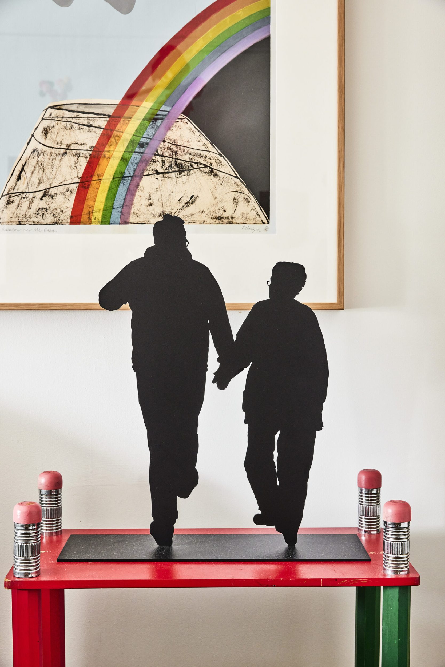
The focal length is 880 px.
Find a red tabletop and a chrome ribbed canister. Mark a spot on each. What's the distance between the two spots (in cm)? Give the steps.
Red tabletop: at (205, 571), depth ≈ 127.3 cm
Chrome ribbed canister: at (27, 539), depth ≈ 124.9 cm
Gap in the image plane ≈ 25.6 cm
Depth gap = 127.3 − 124.9 = 2.4 cm
Total distance = √(gap in the image plane² + depth gap²) = √(25.6² + 2.4²) = 25.7 cm
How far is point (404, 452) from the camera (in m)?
1.52
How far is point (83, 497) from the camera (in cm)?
152.4
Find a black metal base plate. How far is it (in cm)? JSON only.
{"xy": [212, 549], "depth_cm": 134.1}
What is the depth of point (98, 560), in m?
1.31
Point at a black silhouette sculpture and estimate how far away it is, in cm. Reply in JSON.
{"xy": [171, 359], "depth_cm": 134.2}
